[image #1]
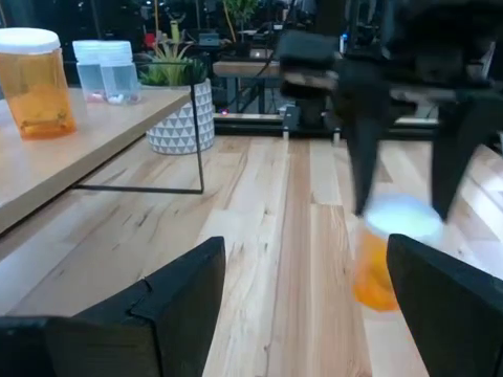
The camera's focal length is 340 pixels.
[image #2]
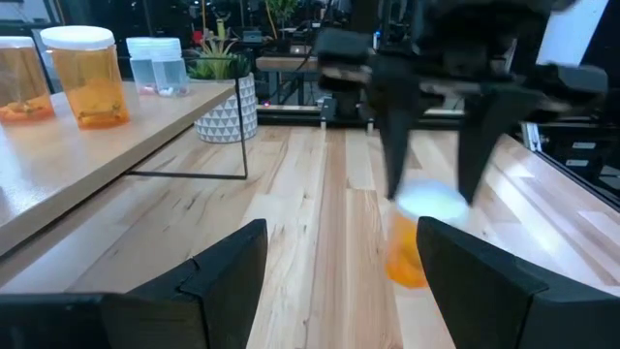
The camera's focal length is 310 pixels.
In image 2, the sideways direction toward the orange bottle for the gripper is right.
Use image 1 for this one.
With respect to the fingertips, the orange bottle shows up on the right side of the frame.
